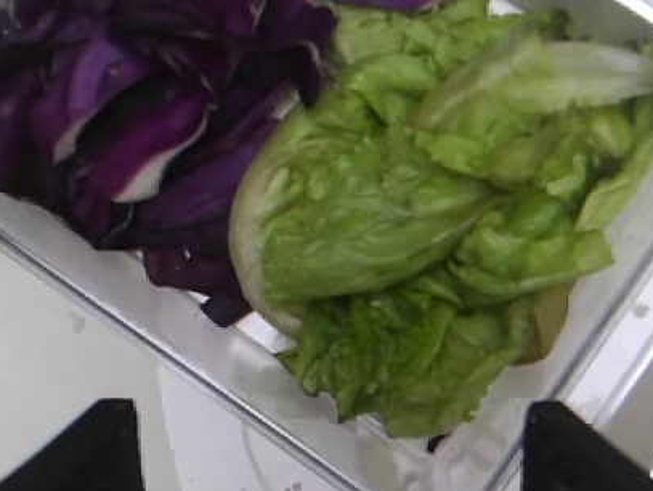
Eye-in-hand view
In this picture, how far from the camera is the point at [469, 348]? Roughly 201mm.
In this picture, how far from the camera is the lettuce at [433, 215]? Roughly 200mm.
In this picture, how far from the camera is the point at [286, 401]? Roughly 206mm.
In this picture, how far from the camera is the point at [385, 45]? Roughly 214mm.
In this picture, how far from the camera is the purple cabbage at [137, 63]? Roughly 209mm.
In this picture, how far from the camera is the point at [321, 289]? Roughly 203mm.
Estimate depth: the point at [279, 345]. Roughly 227mm.
